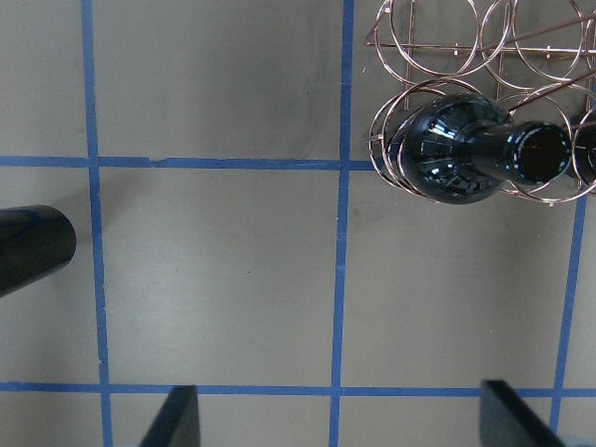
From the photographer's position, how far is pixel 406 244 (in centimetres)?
46.3

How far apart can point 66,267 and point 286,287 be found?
0.732ft

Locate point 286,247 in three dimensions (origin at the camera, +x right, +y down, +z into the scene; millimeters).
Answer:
(-12, 25, 465)

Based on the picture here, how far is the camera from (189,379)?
49.1cm

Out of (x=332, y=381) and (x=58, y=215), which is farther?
(x=332, y=381)

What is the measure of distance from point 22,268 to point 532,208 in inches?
18.12

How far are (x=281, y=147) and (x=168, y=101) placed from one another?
0.379ft

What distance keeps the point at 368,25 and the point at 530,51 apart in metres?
0.15

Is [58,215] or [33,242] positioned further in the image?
[58,215]

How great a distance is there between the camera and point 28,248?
1.225 ft

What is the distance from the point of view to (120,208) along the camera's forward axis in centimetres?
45.9

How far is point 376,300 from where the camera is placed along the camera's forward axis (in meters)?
0.47

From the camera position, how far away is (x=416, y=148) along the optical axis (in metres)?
0.29

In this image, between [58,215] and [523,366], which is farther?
[523,366]

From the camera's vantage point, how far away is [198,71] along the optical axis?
0.43m

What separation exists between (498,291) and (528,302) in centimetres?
3.4

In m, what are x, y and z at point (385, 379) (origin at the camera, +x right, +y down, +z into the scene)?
(0.093, 0.166, 0.490)

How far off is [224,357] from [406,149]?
0.31 metres

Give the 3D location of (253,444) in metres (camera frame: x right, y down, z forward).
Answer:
(-0.049, 0.241, 0.505)

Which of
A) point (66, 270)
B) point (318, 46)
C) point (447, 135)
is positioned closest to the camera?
point (447, 135)

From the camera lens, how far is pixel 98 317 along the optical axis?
0.48 metres

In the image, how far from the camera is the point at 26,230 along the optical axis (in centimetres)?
38.4

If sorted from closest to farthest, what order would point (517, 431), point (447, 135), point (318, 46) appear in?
1. point (517, 431)
2. point (447, 135)
3. point (318, 46)
